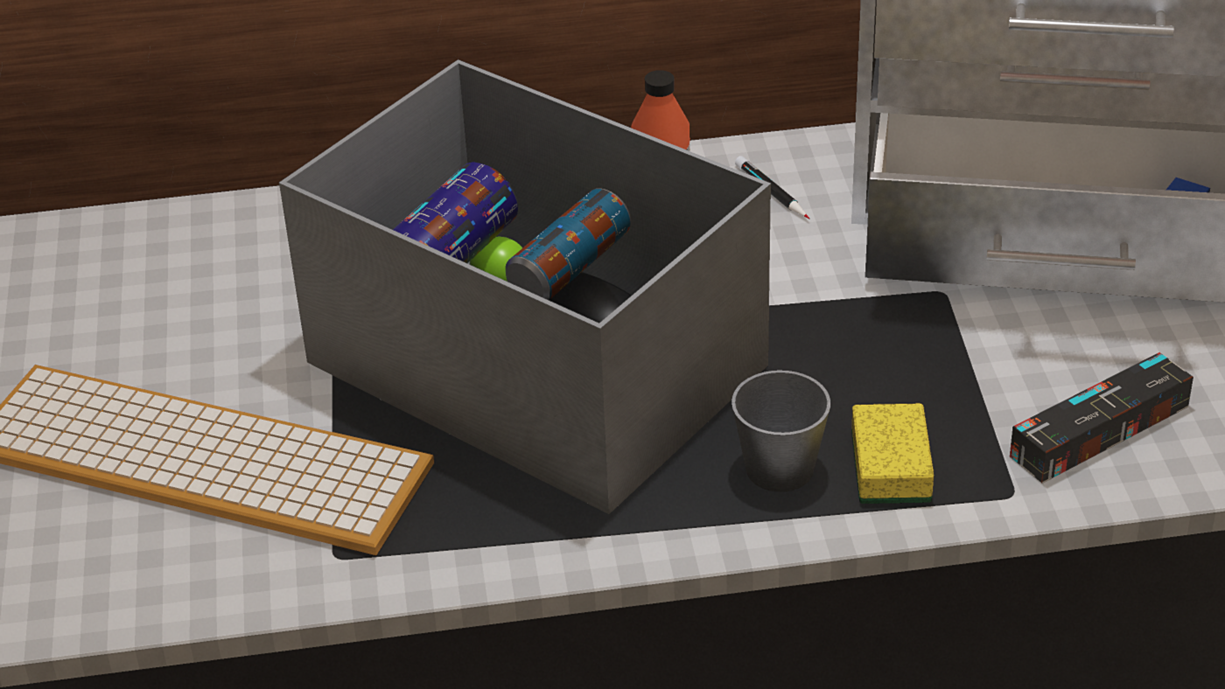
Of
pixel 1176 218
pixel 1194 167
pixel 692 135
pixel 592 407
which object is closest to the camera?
pixel 592 407

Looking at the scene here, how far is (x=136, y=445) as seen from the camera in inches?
83.53

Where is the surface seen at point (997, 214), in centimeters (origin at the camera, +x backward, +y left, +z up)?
(-221.3, -38.1, 12.9)

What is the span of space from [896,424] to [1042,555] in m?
0.880

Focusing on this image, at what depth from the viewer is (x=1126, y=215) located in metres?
2.190

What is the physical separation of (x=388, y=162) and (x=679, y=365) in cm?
38.1

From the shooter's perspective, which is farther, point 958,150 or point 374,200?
point 958,150

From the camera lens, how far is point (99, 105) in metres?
2.553

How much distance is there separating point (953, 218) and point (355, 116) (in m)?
0.762

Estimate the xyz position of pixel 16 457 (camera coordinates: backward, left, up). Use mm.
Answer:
(-2119, 566, -107)

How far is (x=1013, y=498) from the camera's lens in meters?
2.052

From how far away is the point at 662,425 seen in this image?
207.3cm

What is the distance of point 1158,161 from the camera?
7.711ft

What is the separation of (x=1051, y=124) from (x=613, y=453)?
65.2 centimetres

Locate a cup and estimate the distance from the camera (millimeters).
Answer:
(780,428), 2101 millimeters

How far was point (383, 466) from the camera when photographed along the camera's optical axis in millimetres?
2087

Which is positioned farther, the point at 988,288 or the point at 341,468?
the point at 988,288

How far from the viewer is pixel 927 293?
7.508 ft

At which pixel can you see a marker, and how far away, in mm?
(775, 188), 2421 mm
